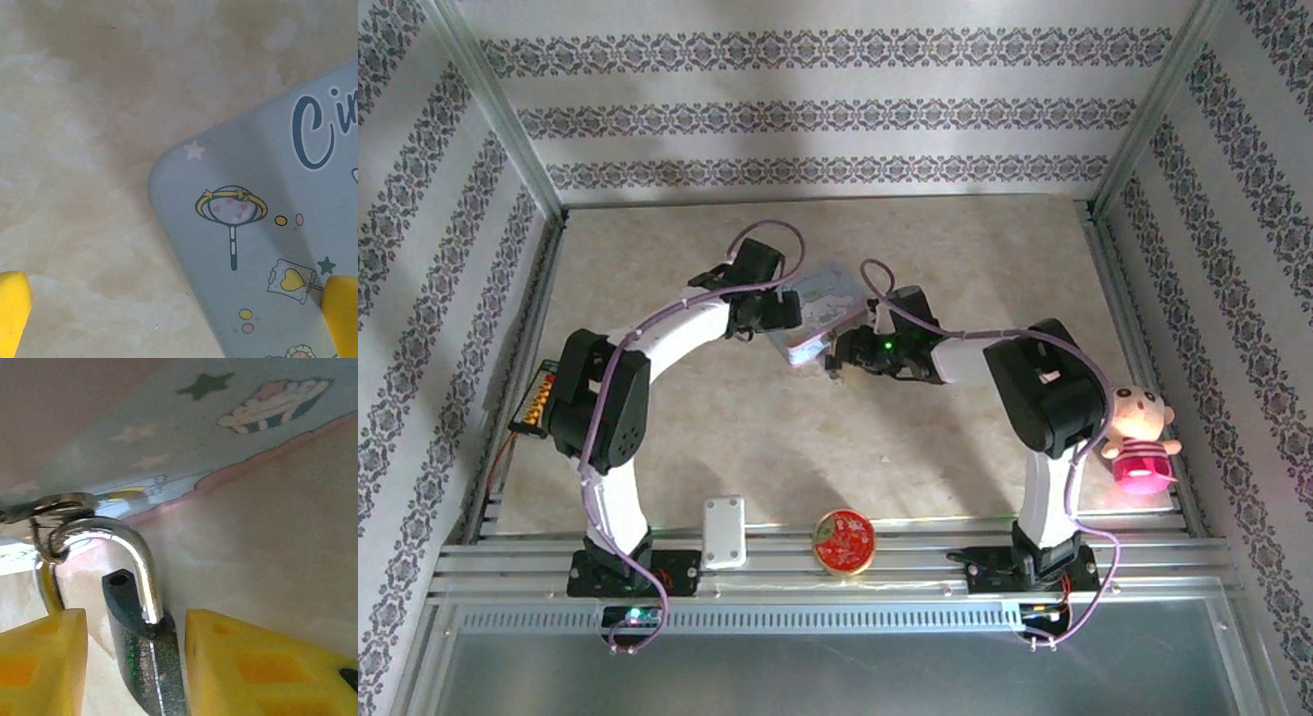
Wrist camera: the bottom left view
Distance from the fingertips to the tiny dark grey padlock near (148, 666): 1.4 cm.
